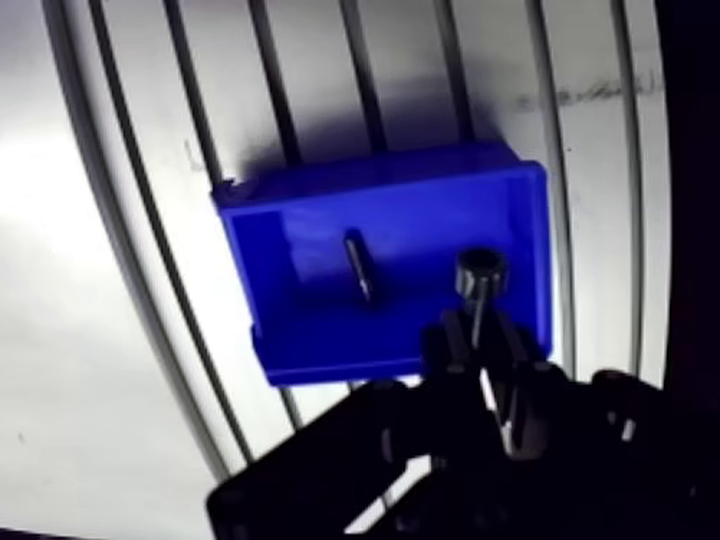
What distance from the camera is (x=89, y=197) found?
0.32 meters

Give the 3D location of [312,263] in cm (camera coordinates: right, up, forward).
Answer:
(-2.9, 0.4, 33.8)

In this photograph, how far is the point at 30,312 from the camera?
360 millimetres

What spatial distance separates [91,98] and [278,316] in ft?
0.60

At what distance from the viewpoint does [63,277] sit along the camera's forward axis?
34.6 centimetres

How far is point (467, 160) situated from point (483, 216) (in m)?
0.07

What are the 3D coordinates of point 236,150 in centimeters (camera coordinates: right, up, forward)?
(-7.3, 7.1, 31.4)

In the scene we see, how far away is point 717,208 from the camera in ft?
3.91

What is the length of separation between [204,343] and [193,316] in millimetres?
23

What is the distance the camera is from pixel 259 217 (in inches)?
12.18

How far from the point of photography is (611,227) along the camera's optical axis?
0.31m

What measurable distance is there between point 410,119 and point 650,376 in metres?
0.25

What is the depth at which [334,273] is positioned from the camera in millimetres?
340

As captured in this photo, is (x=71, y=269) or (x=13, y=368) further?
(x=13, y=368)

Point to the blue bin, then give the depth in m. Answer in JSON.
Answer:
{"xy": [302, 272], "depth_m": 0.341}

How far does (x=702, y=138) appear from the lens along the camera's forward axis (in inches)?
44.13

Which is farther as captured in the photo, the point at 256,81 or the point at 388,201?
the point at 388,201
